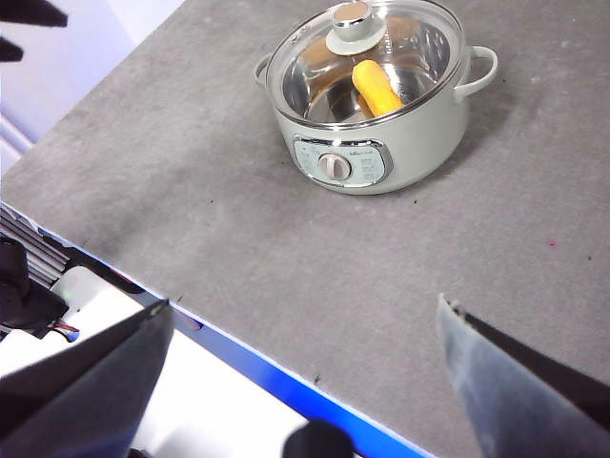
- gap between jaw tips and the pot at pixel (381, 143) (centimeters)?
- Around 36 cm, I'd say.
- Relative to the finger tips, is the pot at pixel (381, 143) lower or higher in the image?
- The pot at pixel (381, 143) is higher in the image.
